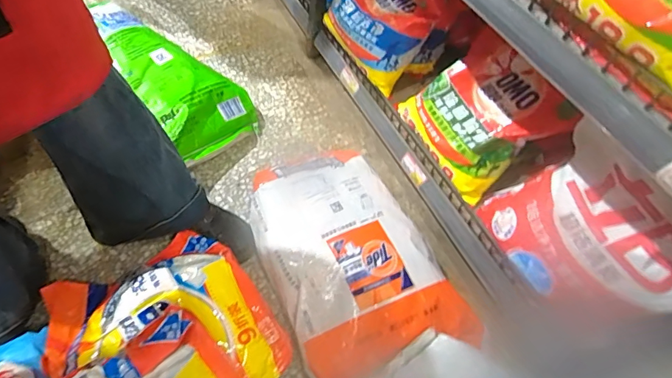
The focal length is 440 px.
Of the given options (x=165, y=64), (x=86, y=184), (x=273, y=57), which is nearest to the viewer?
(x=86, y=184)

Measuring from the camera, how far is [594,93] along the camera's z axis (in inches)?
21.21

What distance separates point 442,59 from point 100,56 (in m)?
0.792

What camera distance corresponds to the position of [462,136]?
0.859 metres

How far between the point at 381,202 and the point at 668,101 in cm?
45.9

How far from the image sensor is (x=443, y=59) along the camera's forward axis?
1074 millimetres

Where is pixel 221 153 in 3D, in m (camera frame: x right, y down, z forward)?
(-0.269, -0.085, 0.997)

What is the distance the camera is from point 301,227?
798 millimetres

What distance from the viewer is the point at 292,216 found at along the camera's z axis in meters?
0.815

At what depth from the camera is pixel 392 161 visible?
3.436 ft

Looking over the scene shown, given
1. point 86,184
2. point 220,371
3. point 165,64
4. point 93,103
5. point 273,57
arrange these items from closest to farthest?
point 93,103 < point 220,371 < point 86,184 < point 165,64 < point 273,57

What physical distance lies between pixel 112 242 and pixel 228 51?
61.8 centimetres

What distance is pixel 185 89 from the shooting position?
93.0 centimetres

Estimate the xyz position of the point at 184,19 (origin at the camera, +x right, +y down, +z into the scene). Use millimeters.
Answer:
(-449, -503, 1231)

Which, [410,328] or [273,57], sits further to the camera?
[273,57]

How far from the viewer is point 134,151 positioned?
2.136 ft

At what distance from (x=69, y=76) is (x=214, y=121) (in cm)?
46.1

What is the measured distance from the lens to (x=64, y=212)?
0.868 meters

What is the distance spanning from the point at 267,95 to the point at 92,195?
1.714 ft

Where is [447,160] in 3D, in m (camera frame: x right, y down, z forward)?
(0.213, -0.058, 0.882)

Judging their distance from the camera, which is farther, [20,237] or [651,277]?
[20,237]

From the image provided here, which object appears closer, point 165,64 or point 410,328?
point 410,328

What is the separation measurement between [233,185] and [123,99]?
1.268 feet
